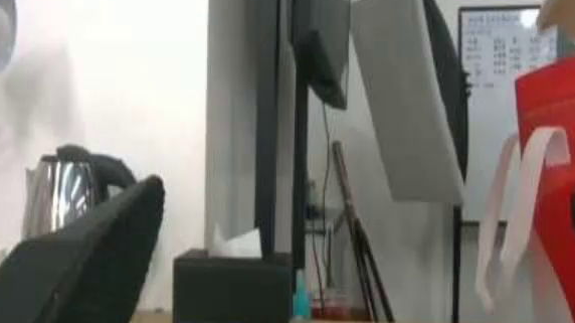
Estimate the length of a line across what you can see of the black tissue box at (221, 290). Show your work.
True span ≈ 20.0 cm
Edge pixels: (174, 289), (290, 292)
Apparent span = sqrt((290 - 174)^2 + (292 - 289)^2) = 116 px
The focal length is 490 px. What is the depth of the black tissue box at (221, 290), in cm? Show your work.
Depth = focal length * true span / apparent span = 490 * 20.0 / 116 = 84.5 cm
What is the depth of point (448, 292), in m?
3.202
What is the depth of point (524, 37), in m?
2.749
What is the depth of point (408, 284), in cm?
324.1
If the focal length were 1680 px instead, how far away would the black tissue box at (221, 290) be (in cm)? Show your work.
Depth = focal length * true span / apparent span = 1680 * 20.0 / 116 = 289.7 cm
